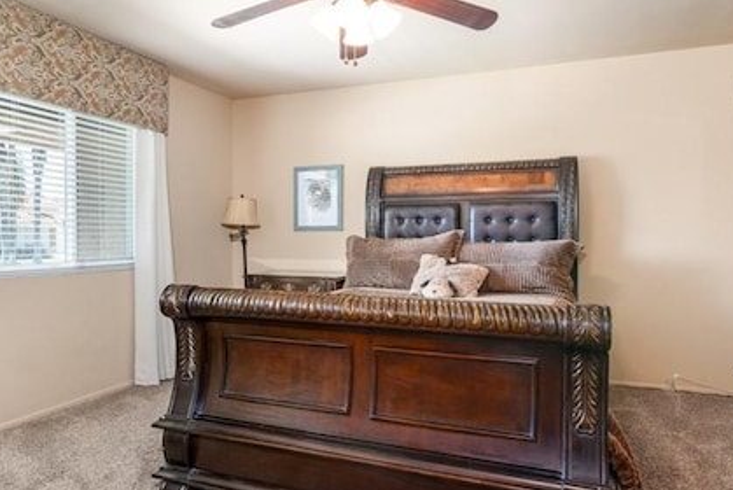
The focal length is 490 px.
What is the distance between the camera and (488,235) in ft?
12.3

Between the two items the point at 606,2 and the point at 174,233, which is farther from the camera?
the point at 174,233

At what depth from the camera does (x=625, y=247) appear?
365 centimetres

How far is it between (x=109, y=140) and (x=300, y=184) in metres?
1.62

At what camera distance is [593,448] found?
58.6 inches

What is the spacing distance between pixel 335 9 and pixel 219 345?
57.2 inches

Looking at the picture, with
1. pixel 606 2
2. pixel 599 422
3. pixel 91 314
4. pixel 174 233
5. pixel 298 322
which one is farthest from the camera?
pixel 174 233

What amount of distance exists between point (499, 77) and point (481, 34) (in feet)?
2.56

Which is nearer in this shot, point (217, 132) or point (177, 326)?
point (177, 326)

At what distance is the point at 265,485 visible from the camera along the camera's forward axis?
189cm

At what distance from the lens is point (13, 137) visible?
2.95m

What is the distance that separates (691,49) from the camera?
349 cm

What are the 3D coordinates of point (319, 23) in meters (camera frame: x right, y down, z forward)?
(-0.20, -0.93, 2.12)

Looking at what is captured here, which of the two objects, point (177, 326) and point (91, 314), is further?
point (91, 314)

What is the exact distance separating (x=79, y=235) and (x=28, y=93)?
0.95 m

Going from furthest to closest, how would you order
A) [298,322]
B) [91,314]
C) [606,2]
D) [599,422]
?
[91,314], [606,2], [298,322], [599,422]

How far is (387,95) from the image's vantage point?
4.32 m

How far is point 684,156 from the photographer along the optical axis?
138 inches

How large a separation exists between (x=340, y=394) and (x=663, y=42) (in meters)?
3.23

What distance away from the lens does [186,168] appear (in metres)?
4.24

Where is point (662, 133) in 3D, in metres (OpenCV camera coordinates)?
(2.11, -0.79, 3.56)

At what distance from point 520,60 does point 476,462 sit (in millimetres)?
3069

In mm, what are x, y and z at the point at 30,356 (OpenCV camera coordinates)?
(-2059, 683, 2992)
